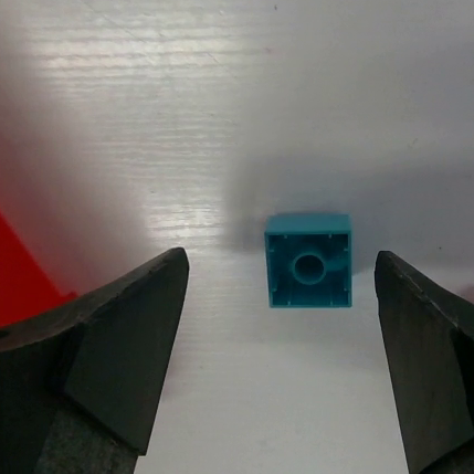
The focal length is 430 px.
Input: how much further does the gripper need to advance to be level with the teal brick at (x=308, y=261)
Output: 0.010 m
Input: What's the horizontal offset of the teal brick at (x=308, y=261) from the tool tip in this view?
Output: right: 0.011 m
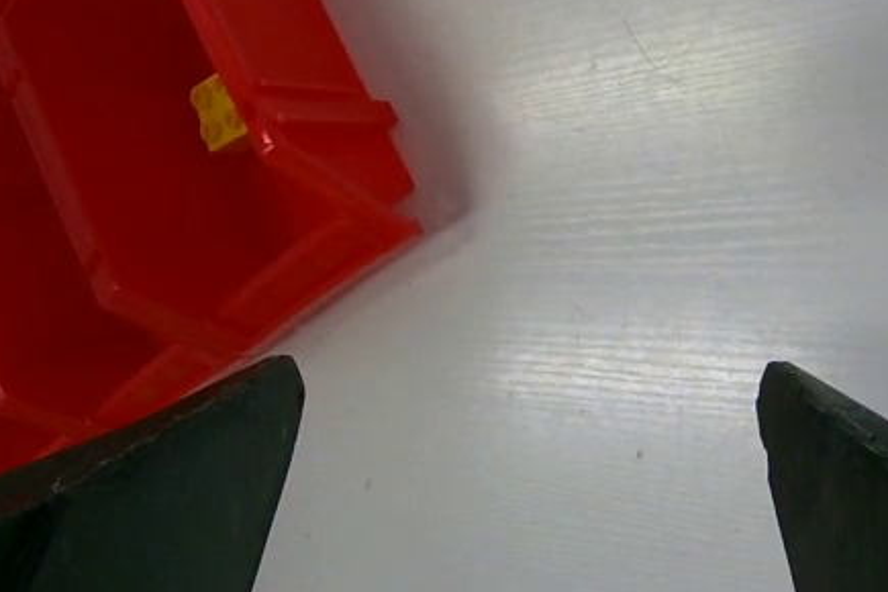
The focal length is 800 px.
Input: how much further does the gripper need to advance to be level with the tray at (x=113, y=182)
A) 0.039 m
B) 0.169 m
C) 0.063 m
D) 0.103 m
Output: B
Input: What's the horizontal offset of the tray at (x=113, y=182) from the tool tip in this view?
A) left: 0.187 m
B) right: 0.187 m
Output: A
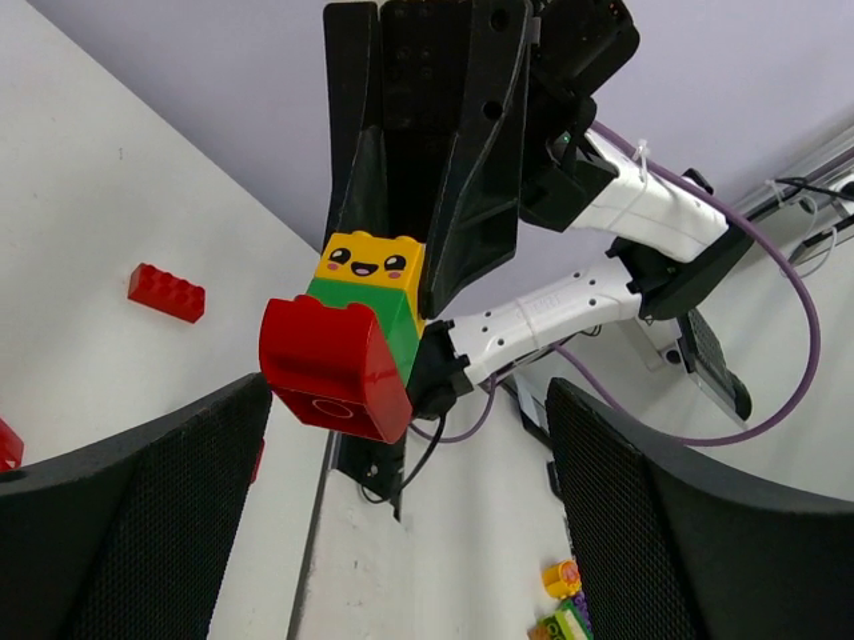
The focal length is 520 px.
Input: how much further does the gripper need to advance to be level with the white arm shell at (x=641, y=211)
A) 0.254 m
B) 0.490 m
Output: A
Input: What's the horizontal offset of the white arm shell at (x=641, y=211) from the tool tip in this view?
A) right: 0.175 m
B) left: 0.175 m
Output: A
